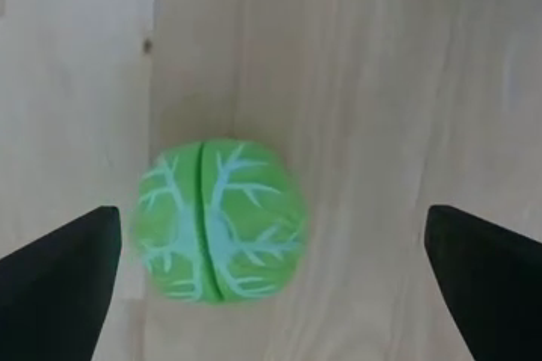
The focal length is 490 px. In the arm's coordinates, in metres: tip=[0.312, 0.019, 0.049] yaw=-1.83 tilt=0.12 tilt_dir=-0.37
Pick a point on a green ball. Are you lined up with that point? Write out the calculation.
Green ball: pixel (218, 233)
Spot straight below the gripper: (270, 200)
Gap right in the image: about -0.013 m
Gap up in the image: about -0.008 m
Image right, in the arm's axes = (cos(yaw), sin(yaw)) = (cos(-1.83), sin(-1.83)) = (-0.256, -0.967)
Image up, in the arm's axes = (-sin(yaw), cos(yaw)) = (0.967, -0.256)
Move = gap right * image right + gap up * image up = -0.013 * (-0.256, -0.967) + (-0.008) * (0.967, -0.256) = (-0.004, 0.015) m
Goal = tip + move = (0.312, 0.019) + (-0.004, 0.015) = (0.308, 0.034) m
Distance to move = sqrt((-0.004)^2 + 0.015^2) = 0.016 m
Lined up (within 0.02 m)? 0.016 < 0.02, so yes
